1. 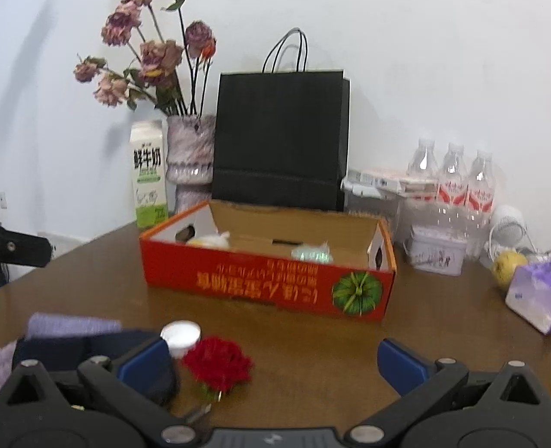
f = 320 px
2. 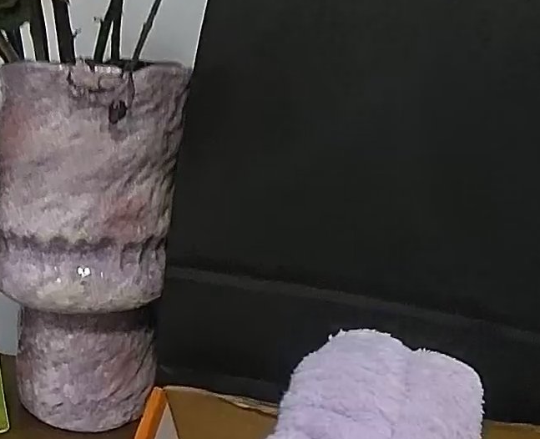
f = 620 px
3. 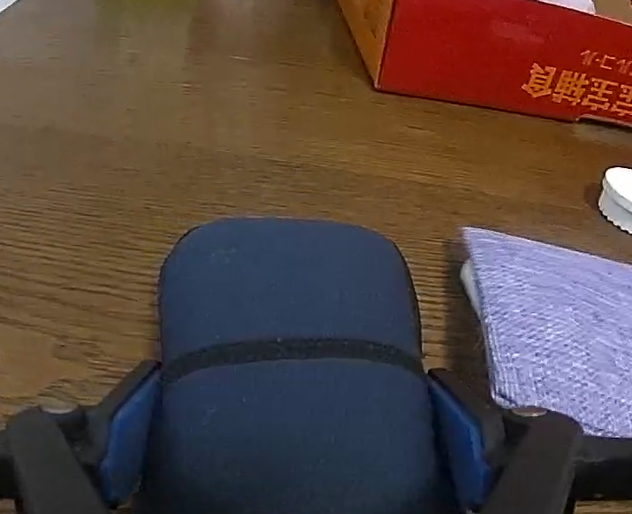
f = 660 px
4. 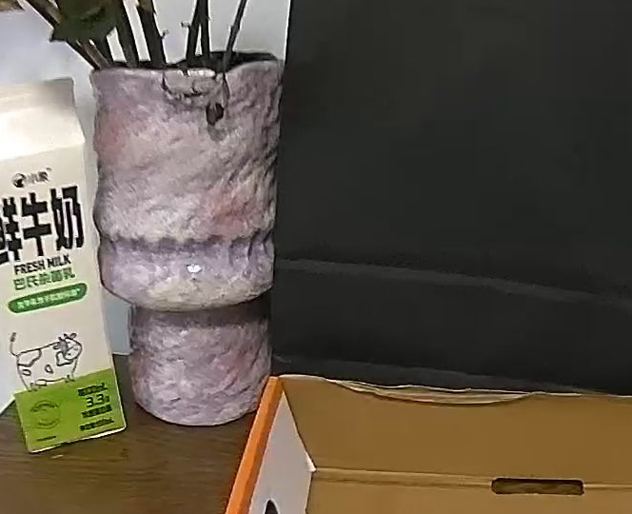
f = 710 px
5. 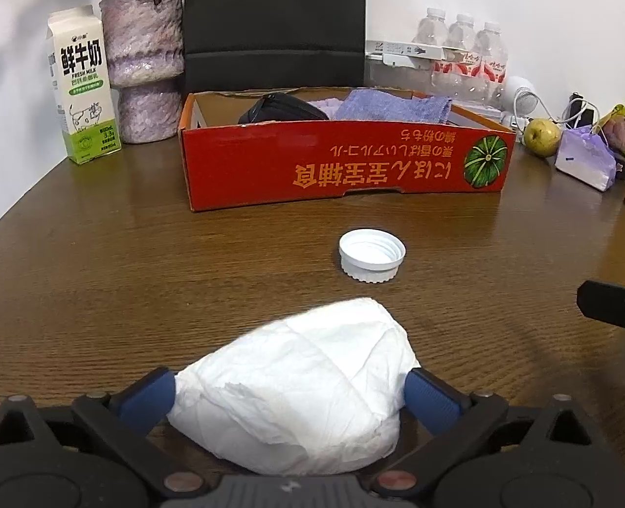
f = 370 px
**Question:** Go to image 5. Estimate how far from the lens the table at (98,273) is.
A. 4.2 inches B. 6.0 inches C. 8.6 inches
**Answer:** C

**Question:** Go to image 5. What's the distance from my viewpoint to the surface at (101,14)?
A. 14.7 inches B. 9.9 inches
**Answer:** A

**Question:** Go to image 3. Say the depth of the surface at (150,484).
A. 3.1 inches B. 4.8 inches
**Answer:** B

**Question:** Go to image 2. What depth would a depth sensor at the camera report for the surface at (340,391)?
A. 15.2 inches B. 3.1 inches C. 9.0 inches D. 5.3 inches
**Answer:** D

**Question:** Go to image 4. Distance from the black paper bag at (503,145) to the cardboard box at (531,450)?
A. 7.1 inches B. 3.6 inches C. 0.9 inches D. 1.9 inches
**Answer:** A

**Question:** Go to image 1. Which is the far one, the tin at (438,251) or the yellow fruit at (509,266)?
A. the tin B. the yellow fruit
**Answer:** A

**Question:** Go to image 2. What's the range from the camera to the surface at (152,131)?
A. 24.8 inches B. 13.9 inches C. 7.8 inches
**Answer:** B

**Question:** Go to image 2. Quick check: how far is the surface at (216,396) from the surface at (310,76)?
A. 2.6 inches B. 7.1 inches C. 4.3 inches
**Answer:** B

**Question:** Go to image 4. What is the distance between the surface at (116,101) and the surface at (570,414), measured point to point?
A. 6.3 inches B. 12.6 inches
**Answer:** B

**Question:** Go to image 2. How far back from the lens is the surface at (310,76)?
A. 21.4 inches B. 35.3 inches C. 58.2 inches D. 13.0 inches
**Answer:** D

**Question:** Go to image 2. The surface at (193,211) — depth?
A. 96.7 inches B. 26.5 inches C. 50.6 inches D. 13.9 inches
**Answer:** D

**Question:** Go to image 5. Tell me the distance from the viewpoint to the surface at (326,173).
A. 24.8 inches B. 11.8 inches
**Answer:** B

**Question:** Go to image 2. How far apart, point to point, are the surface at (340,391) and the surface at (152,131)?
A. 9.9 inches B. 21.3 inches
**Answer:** A

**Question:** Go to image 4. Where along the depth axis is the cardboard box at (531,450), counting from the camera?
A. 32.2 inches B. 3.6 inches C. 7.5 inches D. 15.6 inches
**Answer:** D

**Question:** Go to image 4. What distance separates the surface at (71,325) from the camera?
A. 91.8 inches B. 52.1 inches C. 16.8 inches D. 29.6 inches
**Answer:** C

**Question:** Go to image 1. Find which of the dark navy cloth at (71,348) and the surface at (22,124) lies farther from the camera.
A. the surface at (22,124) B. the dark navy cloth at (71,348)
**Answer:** A

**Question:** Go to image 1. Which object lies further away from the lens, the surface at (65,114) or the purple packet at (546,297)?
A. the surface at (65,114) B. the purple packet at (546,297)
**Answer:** A

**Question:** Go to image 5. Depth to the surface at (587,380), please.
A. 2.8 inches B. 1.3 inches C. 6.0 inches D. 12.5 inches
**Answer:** C

